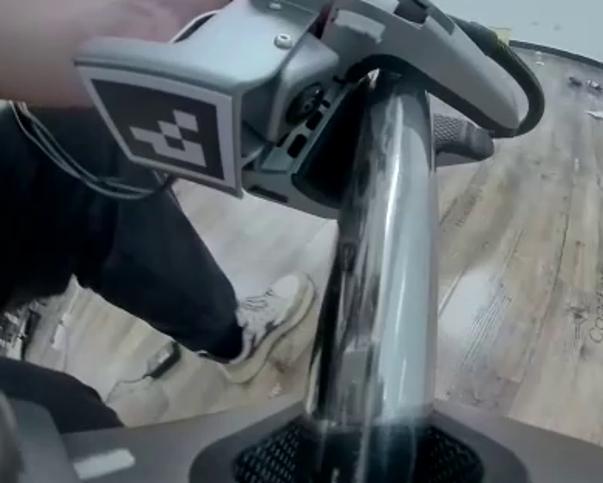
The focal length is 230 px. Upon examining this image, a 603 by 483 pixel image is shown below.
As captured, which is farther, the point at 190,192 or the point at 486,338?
the point at 190,192

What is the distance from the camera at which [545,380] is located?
208 millimetres

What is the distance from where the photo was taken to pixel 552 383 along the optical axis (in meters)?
0.197

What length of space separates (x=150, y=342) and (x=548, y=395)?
3.327ft

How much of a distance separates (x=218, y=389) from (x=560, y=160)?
1211mm

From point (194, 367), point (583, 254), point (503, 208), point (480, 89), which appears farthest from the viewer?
point (194, 367)

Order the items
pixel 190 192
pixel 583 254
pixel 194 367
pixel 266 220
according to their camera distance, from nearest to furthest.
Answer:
pixel 583 254 → pixel 194 367 → pixel 266 220 → pixel 190 192

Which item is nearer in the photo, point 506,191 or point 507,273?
point 507,273

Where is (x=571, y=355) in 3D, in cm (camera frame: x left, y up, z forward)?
(-45.8, -18.4, 20.3)

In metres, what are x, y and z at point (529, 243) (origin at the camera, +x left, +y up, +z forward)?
(-0.500, 0.016, 0.370)

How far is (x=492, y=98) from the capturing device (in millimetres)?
91

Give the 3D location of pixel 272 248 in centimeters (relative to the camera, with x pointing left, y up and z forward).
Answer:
(8.3, -1.9, 69.8)

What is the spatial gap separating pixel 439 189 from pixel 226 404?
0.767 metres

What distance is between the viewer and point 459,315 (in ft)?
1.168

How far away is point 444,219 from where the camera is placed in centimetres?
51.5

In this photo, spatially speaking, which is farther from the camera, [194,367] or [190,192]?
[190,192]

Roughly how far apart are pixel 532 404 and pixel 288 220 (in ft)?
2.469

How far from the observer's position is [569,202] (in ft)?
1.241

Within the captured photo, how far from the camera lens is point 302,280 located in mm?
515

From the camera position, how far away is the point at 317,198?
4.94 inches

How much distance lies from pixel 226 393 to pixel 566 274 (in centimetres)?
79.8

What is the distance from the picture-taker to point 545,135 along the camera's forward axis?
572 millimetres
